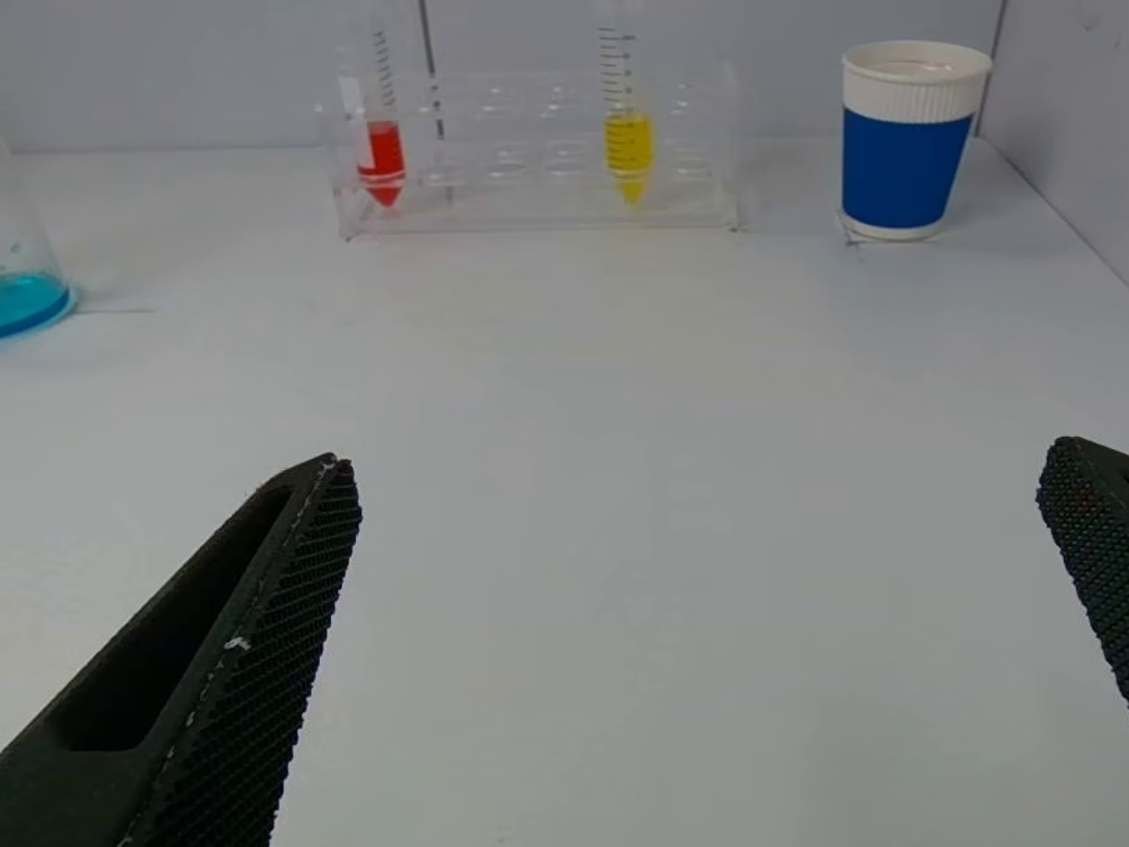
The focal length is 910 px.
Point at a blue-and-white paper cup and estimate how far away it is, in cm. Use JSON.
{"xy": [916, 81], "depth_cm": 45.3}
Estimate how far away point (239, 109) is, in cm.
66.0
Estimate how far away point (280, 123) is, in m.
0.67
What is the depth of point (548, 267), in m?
0.50
